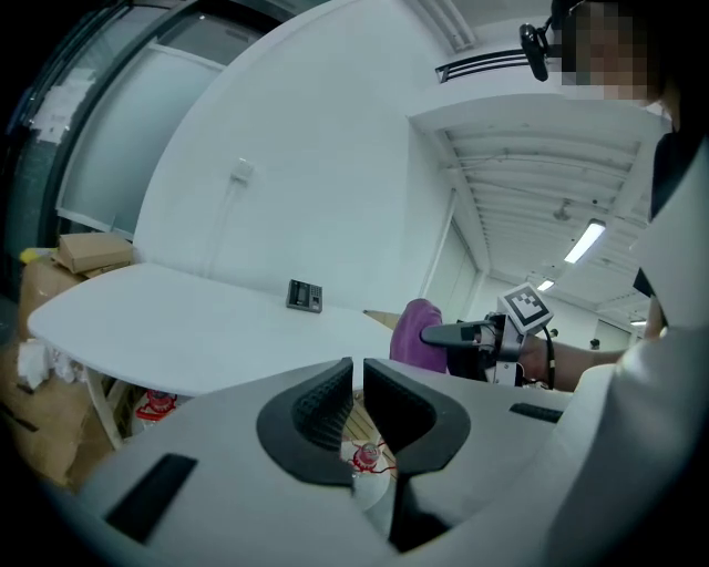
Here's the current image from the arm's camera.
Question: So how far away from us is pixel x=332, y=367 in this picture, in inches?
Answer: 3.7 in

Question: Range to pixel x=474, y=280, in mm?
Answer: 5099 mm

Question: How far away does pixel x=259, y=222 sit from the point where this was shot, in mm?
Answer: 731 mm

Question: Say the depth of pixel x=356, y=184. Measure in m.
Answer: 1.024 m

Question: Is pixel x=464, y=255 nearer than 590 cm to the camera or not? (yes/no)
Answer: Yes

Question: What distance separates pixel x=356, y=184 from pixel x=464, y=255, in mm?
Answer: 3672 mm

